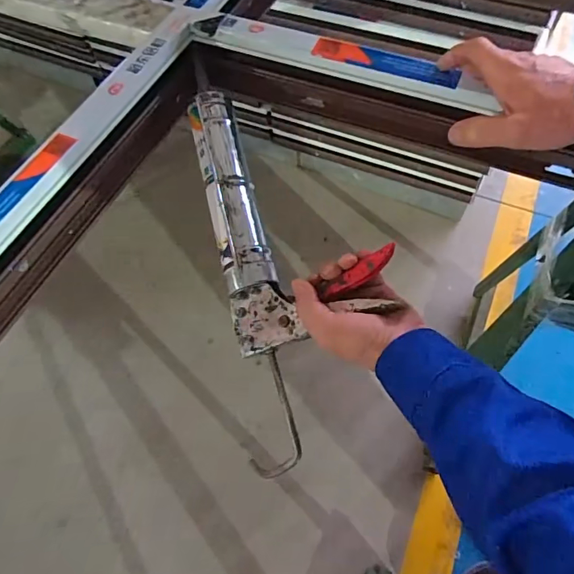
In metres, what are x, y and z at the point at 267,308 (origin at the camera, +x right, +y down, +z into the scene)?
(-0.019, 0.021, 0.440)

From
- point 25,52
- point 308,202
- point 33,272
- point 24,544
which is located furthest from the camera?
point 25,52

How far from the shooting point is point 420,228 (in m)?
1.432

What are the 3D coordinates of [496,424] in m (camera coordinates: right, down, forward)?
(0.143, 0.093, 0.302)

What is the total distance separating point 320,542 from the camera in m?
1.041

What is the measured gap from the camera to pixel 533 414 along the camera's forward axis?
0.313 m

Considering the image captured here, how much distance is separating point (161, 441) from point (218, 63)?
906 mm

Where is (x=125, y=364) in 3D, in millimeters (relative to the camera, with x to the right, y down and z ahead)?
(-425, 205, 1171)

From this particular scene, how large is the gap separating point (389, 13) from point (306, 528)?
1.203 meters

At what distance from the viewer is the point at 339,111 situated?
52.0 cm

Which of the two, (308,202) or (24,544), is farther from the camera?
(308,202)

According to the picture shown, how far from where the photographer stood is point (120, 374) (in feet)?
3.789

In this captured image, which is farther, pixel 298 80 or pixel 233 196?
pixel 298 80

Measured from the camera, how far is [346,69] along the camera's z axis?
47.1 cm

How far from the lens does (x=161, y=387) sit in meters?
1.173

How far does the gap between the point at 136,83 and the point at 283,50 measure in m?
0.163

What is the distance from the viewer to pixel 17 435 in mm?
1017

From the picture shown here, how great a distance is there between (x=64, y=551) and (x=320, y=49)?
3.610 ft

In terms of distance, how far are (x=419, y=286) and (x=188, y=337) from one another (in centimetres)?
68.5

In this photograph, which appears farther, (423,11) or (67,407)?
(67,407)

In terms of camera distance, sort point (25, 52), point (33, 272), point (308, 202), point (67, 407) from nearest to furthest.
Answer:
1. point (33, 272)
2. point (67, 407)
3. point (308, 202)
4. point (25, 52)

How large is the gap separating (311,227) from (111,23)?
2.854ft

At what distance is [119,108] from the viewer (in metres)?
0.456
